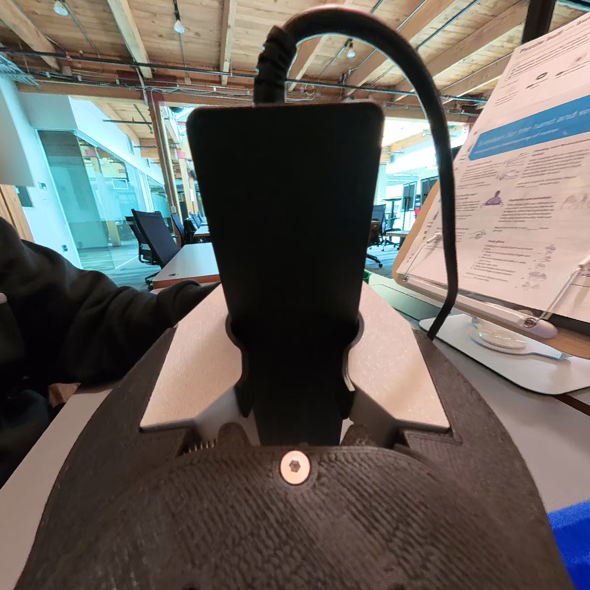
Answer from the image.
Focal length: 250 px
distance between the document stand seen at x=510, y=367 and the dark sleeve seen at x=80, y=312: 2.0 ft
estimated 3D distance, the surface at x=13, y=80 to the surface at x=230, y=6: 11.4 ft
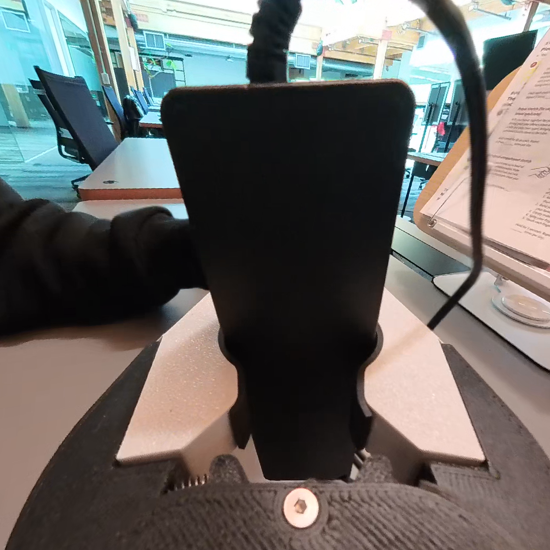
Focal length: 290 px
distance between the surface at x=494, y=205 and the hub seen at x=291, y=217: 1.2 ft
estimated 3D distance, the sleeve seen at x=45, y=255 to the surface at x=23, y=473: 0.7 ft
